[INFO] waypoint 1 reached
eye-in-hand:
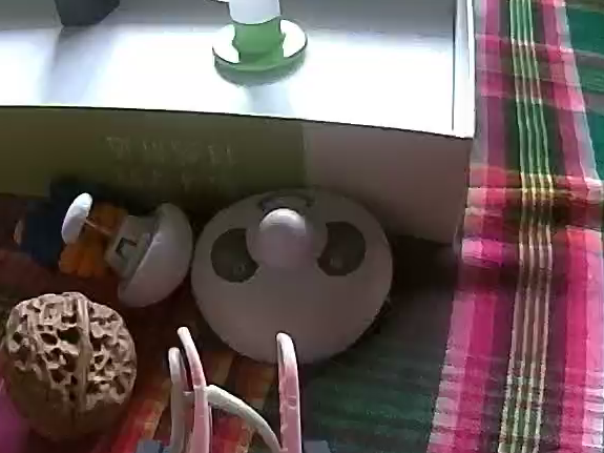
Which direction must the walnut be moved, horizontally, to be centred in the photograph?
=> right
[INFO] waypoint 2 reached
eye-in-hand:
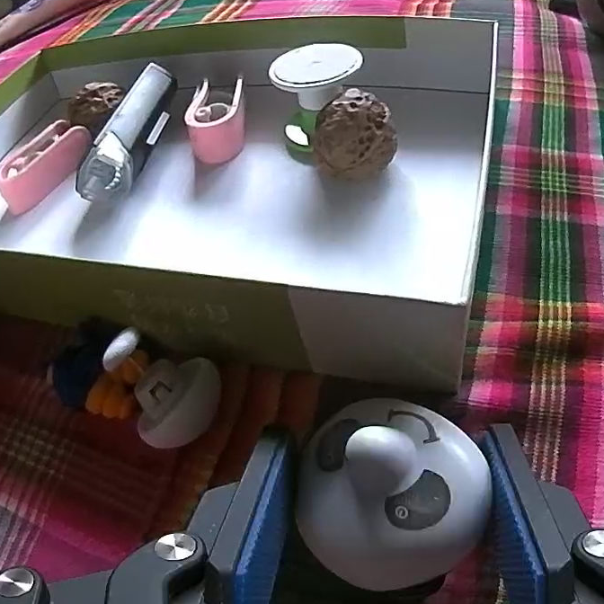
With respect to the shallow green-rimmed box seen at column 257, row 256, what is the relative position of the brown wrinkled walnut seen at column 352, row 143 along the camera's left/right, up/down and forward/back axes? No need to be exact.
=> 3 centimeters to the right / 4 centimeters up / 0 centimeters forward
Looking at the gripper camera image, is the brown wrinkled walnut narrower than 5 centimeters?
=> yes
